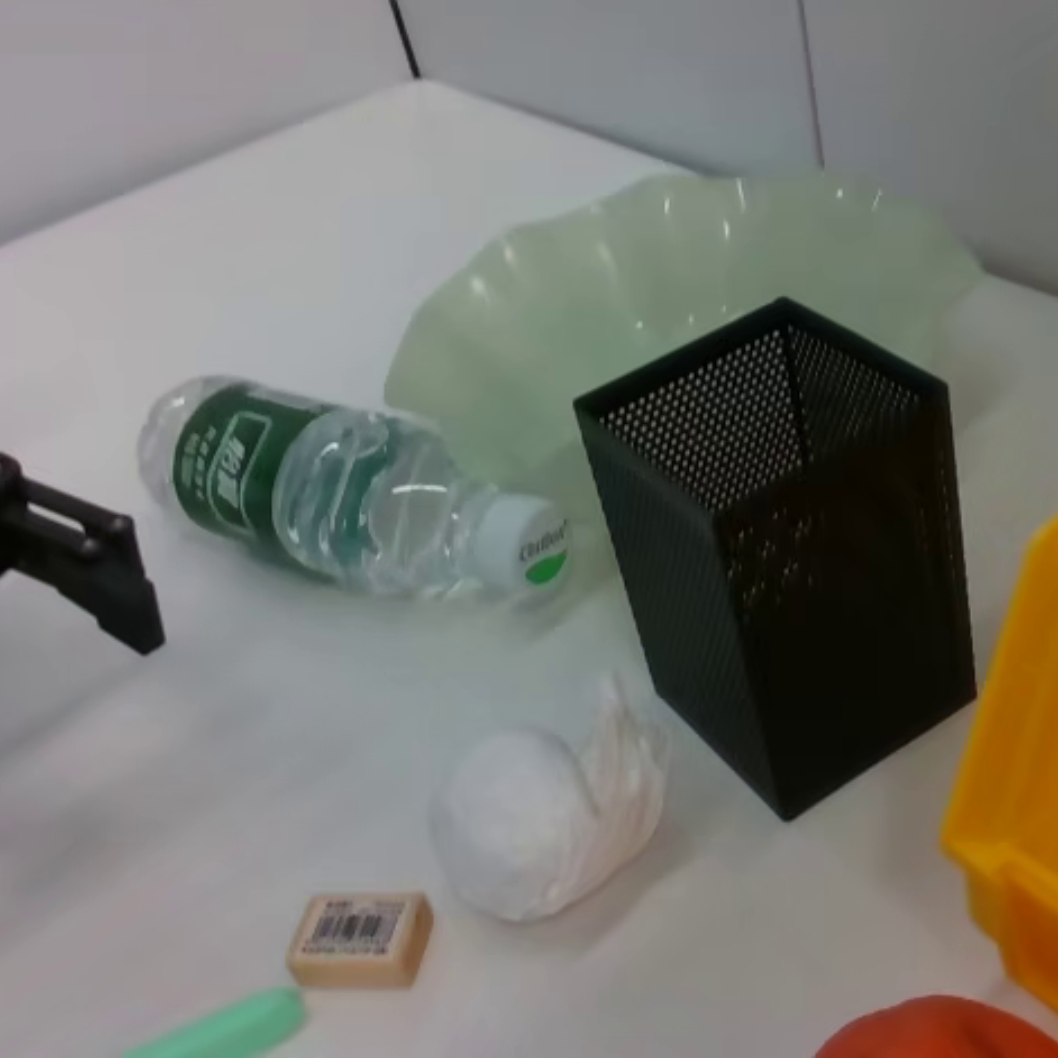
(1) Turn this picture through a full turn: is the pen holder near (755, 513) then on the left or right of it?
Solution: right
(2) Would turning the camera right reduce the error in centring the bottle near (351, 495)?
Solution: no
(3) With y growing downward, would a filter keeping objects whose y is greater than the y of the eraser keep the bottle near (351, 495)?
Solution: no
